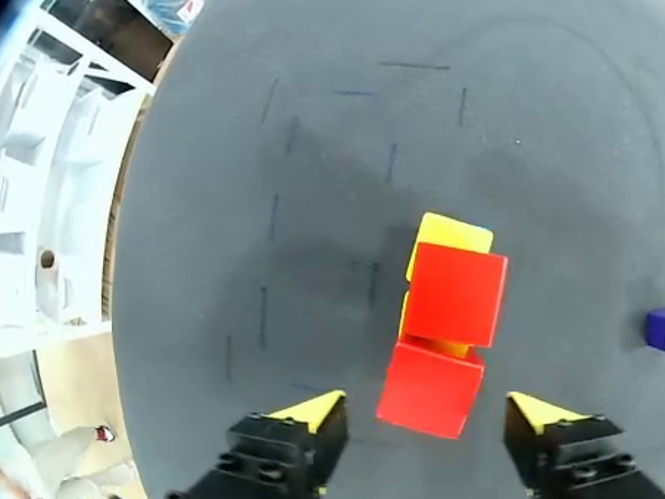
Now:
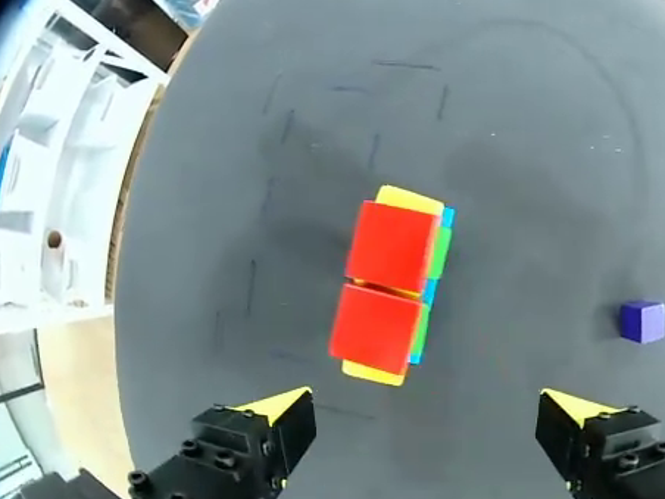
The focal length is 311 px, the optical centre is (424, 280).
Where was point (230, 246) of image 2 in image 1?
[235, 271]
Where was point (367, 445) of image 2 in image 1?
[397, 471]
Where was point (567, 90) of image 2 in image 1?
[586, 92]
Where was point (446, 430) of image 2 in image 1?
[479, 450]
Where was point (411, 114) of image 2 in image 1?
[428, 119]
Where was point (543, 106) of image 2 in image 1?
[564, 110]
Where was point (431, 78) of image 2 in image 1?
[447, 80]
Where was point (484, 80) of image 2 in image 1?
[503, 81]
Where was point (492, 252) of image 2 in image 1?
[522, 267]
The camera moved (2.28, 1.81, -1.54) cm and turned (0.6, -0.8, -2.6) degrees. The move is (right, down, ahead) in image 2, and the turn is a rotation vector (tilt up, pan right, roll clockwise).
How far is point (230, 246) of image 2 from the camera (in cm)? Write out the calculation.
Match in image 1: (235, 271)
Lens distortion: too large to triangulate
Depth ~ 23.0 cm
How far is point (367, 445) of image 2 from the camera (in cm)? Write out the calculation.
Match in image 1: (397, 471)
Lens distortion: too large to triangulate
Depth ~ 23.4 cm
